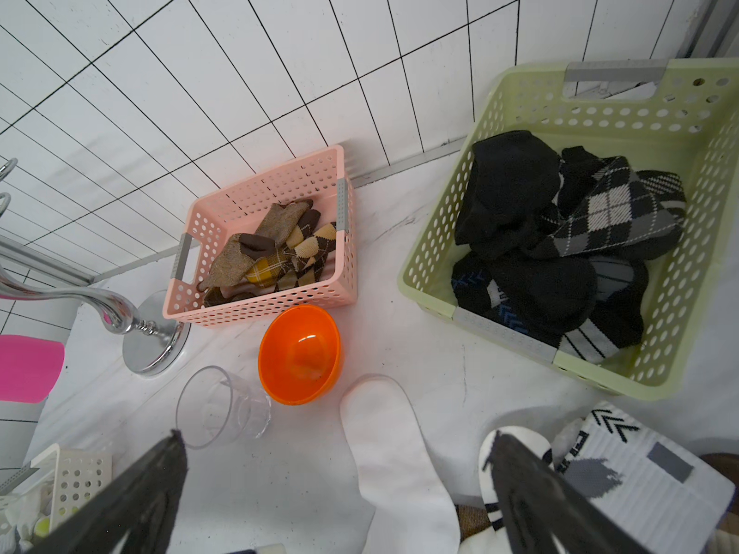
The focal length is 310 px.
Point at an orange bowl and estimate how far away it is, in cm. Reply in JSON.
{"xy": [300, 351], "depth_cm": 40.5}
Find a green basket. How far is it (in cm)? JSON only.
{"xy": [685, 131], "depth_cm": 31.6}
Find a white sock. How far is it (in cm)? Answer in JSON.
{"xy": [414, 526], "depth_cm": 30.0}
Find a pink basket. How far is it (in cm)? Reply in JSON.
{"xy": [229, 212], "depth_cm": 56.8}
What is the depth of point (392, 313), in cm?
39.8
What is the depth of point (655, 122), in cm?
32.4
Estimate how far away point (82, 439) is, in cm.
55.0
